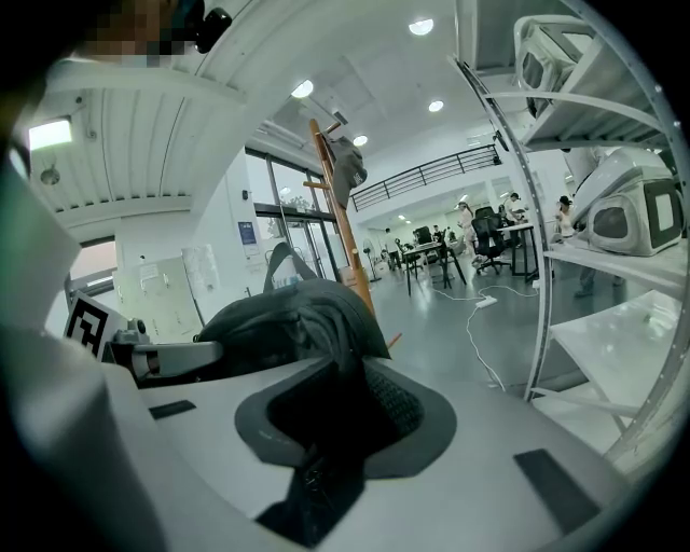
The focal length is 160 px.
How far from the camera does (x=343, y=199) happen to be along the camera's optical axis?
48.0cm

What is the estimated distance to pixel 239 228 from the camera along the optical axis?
2.610 m

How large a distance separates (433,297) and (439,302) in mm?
266

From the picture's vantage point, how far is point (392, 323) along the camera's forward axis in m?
1.985

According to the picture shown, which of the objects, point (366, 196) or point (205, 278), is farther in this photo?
point (366, 196)

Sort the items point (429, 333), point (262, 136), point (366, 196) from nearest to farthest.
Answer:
point (429, 333), point (262, 136), point (366, 196)

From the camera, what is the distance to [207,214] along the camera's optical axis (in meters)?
2.129

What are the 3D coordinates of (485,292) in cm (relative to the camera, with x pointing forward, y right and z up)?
(173.4, 180.1, -21.2)

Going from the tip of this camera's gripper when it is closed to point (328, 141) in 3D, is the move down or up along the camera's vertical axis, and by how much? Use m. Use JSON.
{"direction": "up", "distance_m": 0.492}

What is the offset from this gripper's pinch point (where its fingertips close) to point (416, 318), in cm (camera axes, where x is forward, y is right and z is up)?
(176.4, 86.1, -46.4)

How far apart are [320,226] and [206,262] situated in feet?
12.377

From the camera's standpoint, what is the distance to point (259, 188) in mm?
3289

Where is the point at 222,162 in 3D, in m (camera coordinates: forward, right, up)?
(1.363, -1.421, 1.307)

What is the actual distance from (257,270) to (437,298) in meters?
3.087

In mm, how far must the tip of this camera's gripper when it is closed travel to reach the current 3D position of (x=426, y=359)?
1348

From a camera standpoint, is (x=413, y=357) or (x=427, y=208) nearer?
(x=413, y=357)

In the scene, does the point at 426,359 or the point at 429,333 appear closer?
the point at 426,359

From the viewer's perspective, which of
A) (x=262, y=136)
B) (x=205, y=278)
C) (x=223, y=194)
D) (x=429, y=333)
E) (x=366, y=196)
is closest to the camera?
(x=429, y=333)

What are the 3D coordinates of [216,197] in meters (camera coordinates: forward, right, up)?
(2.269, -2.322, 1.398)

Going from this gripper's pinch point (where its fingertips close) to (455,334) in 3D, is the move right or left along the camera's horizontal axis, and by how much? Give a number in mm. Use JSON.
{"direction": "right", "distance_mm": 987}

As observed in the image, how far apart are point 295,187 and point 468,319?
16.927ft

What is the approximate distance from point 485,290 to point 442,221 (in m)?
4.120

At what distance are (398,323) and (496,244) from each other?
6.831 feet

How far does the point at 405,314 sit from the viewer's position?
211.4 centimetres

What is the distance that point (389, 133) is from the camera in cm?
433.2

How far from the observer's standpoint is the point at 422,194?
507.6cm

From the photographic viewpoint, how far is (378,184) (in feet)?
18.741
